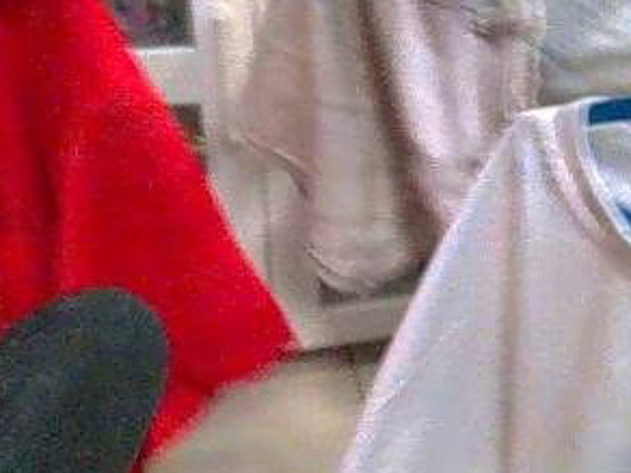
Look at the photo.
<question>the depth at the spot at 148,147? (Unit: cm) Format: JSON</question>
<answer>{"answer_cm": 36}</answer>
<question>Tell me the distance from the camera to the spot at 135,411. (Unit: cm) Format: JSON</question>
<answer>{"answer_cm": 9}</answer>
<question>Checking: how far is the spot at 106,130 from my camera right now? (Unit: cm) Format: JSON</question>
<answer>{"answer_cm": 35}</answer>
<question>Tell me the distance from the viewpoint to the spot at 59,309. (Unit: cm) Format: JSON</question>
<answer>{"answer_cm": 9}</answer>
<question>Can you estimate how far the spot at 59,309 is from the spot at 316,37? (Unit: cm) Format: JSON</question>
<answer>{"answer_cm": 52}</answer>
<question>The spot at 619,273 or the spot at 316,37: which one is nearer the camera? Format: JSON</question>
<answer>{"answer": "spot at 619,273"}</answer>
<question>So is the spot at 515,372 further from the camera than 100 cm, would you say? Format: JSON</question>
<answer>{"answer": false}</answer>
